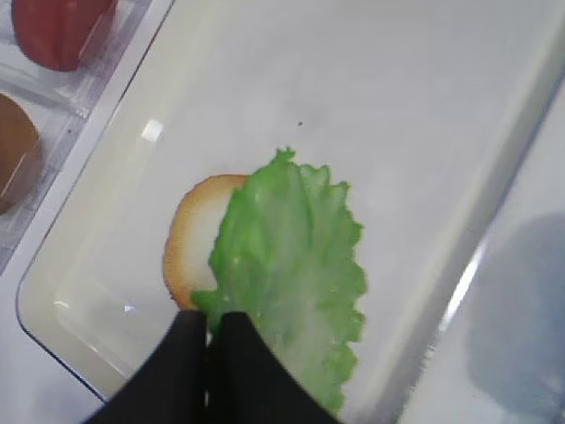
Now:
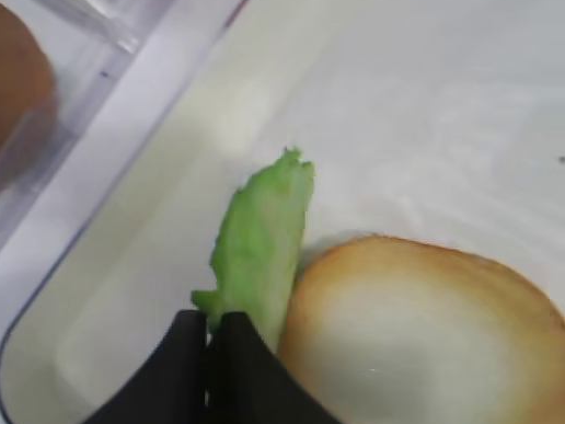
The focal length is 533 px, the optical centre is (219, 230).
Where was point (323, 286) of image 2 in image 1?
[185, 204]
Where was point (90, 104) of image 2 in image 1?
[63, 150]
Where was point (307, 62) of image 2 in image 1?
[176, 100]
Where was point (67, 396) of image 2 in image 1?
[59, 319]
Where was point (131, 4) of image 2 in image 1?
[83, 90]
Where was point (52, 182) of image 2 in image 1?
[43, 199]
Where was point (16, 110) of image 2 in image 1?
[18, 153]
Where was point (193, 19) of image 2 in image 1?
[117, 91]
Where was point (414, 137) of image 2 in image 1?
[230, 125]
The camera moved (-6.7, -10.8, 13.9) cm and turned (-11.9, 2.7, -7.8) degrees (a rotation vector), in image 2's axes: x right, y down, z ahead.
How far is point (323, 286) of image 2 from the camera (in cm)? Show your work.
Match in image 1: (185, 204)
Lens distortion: small
Corrected for the turn = (185, 204) rotated by (11.9, -2.7, 7.8) degrees = (170, 84)
Parallax in y = 84 - 286 = -202 px
Pixels from centre = 84 - 230 = -146 px
Depth = (focal length * move down - pixels from centre * move ahead) / parallax = (533 * (-10.8) - (-146) * 13.9) / (-202) = (-5756.4 - (-2029.4)) / (-202) = -3727 / (-202) = 18.5 cm
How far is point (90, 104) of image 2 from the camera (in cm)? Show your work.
Match in image 1: (63, 150)
Lens distortion: small
Corrected for the turn = (63, 150) rotated by (11.9, -2.7, 7.8) degrees = (46, 5)
Parallax in y = 5 - 104 = -99 px
Pixels from centre = 5 - 230 = -225 px
Depth = (focal length * move down - pixels from centre * move ahead) / parallax = (533 * (-10.8) - (-225) * 13.9) / (-99) = (-5756.4 - (-3127.5)) / (-99) = -2628.9 / (-99) = 26.6 cm
